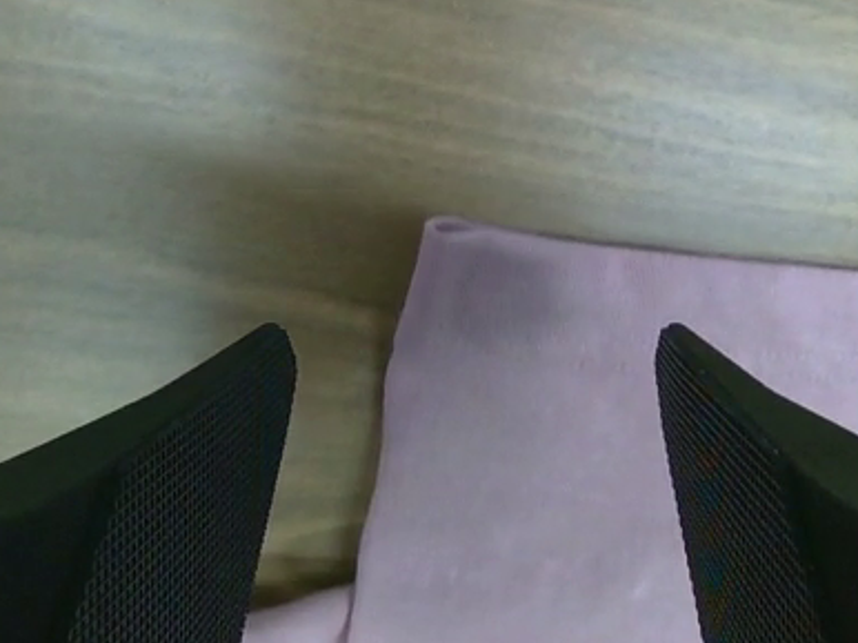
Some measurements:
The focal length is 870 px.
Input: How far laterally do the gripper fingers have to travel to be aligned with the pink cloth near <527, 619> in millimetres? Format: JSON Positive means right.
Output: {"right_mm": 11}
